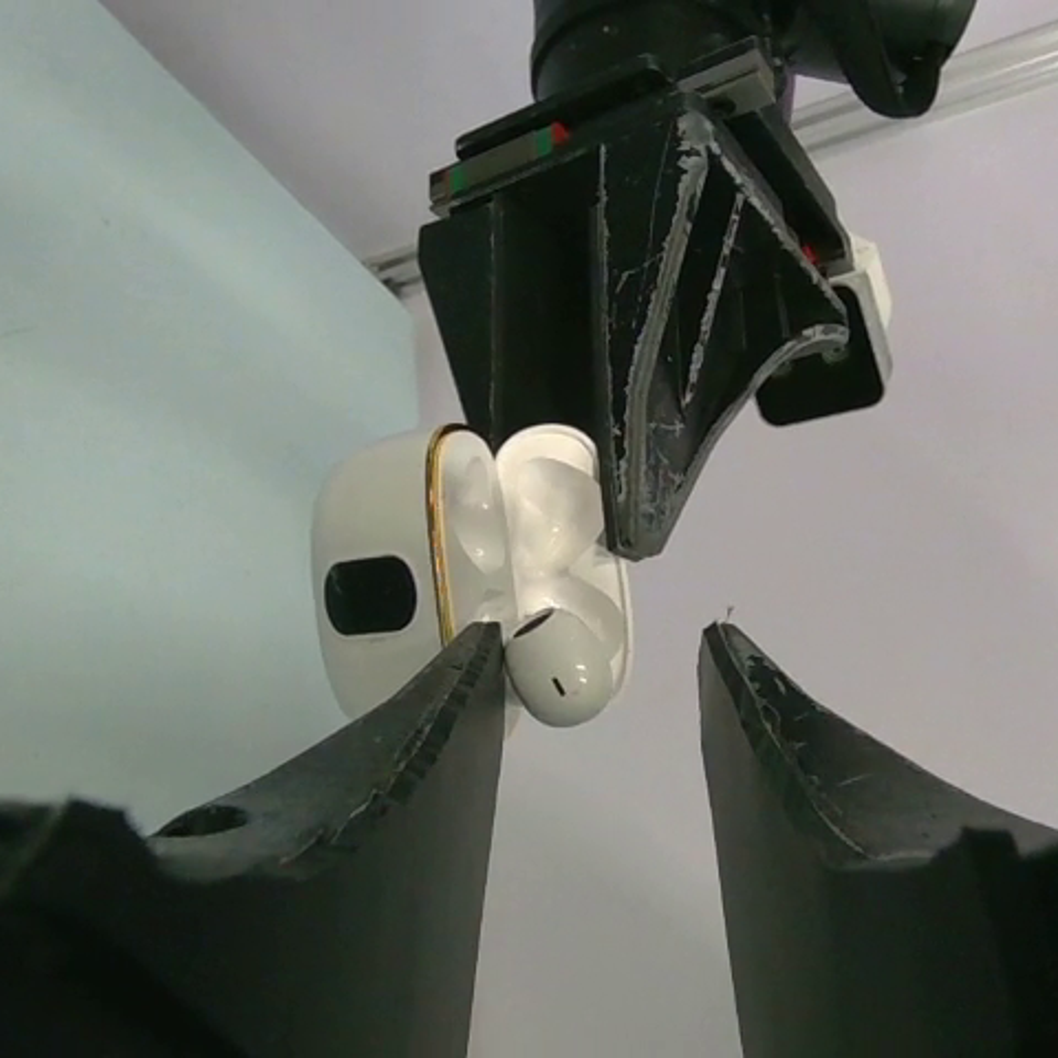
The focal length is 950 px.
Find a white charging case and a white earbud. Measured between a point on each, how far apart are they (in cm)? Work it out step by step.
White charging case: at (448, 534), depth: about 14.7 cm
White earbud: at (558, 655), depth: about 15.2 cm
Difference across the image: about 2.6 cm
Depth difference = 15.2 - 14.7 = 0.5 cm
Straight-line distance = sqrt(difference across the image^2 + depth difference^2) = sqrt(2.6^2 + 0.5^2) = 2.6 cm
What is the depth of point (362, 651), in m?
0.15
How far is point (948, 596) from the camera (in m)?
0.63
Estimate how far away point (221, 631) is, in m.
0.51
